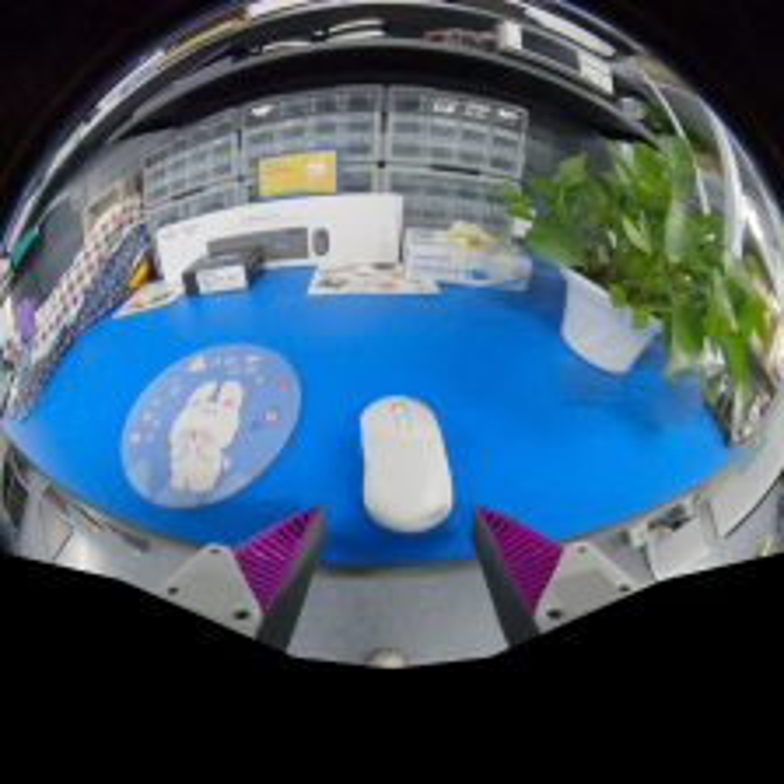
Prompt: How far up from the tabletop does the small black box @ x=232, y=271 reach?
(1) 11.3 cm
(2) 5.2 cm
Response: 2

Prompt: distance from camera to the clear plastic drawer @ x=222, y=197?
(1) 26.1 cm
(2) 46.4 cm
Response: 2

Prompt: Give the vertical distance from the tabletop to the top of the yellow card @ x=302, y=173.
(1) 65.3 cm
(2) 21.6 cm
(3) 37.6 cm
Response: 2

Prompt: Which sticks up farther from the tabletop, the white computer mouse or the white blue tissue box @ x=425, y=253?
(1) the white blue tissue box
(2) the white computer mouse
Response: 1

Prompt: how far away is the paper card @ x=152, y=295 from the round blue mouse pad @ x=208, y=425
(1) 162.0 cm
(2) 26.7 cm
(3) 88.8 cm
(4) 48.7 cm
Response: 4

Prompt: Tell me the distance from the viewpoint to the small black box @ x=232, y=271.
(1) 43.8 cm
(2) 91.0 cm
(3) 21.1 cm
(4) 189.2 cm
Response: 1

